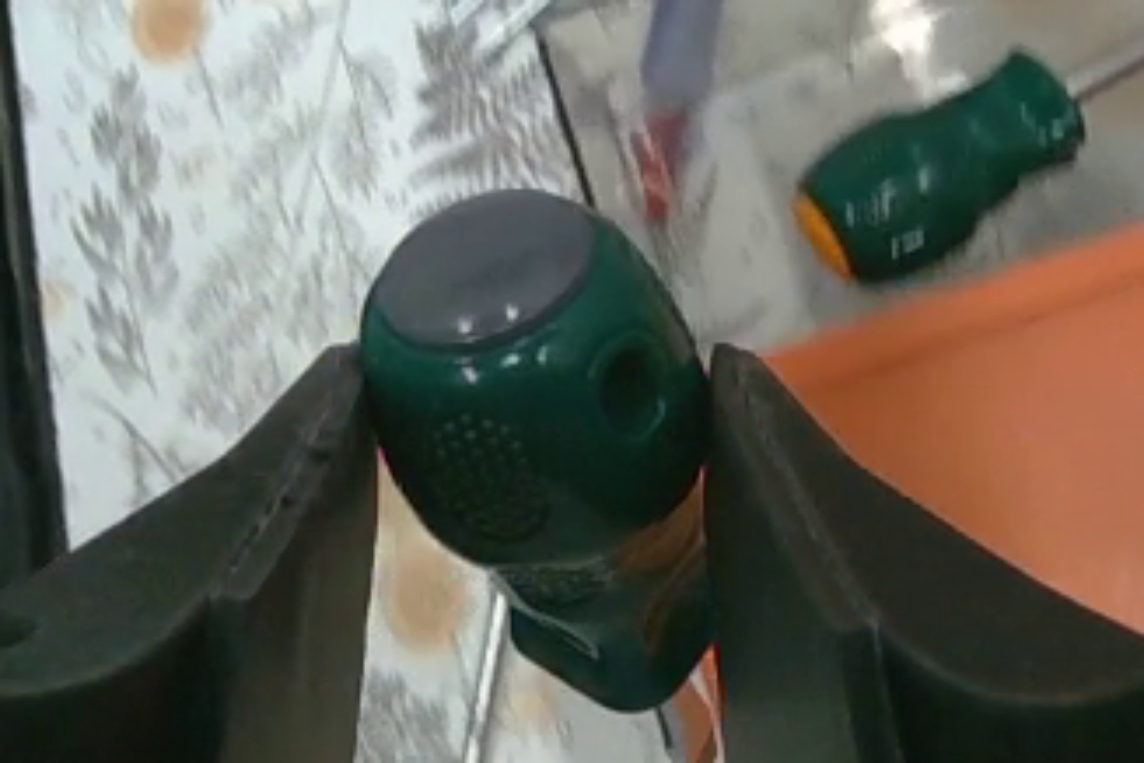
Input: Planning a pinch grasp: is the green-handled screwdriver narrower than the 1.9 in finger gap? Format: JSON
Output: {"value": true}
